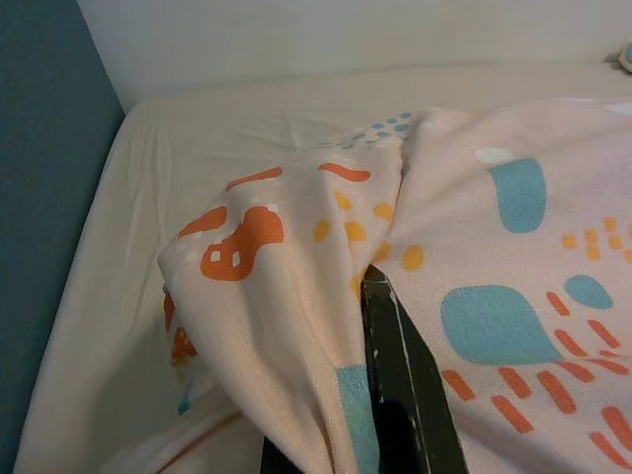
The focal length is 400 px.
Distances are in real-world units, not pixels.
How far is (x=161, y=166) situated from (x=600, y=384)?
2.213ft

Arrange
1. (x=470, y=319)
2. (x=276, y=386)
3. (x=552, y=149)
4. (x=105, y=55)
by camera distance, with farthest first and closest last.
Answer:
(x=105, y=55) → (x=552, y=149) → (x=470, y=319) → (x=276, y=386)

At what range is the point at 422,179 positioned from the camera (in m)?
0.133

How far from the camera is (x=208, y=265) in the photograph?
100 mm

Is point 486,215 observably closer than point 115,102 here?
Yes

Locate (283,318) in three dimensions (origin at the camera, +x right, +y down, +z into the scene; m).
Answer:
(-0.007, 0.016, 0.078)

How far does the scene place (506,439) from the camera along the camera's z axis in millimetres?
80

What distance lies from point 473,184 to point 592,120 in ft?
0.216

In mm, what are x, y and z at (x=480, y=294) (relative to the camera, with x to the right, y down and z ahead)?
(44, 16, 111)

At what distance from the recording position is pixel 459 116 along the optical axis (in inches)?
6.26

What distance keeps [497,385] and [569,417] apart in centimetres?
1.5

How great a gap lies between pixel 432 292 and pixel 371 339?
1.51 inches

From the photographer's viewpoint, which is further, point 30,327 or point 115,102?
point 115,102

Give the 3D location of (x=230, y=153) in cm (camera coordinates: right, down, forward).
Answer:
(-15.2, -14.1, 68.6)

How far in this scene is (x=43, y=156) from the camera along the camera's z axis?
1.656 ft

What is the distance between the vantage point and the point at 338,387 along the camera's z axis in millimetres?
69

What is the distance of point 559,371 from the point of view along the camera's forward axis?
95 millimetres

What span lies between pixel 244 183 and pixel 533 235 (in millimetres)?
94

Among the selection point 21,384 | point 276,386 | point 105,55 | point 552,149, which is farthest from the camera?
point 105,55

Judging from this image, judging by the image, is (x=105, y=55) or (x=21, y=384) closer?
(x=21, y=384)

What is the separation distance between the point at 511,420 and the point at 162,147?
71.5 centimetres

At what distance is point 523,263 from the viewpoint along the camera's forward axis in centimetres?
12.2

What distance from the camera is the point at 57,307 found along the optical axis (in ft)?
1.669
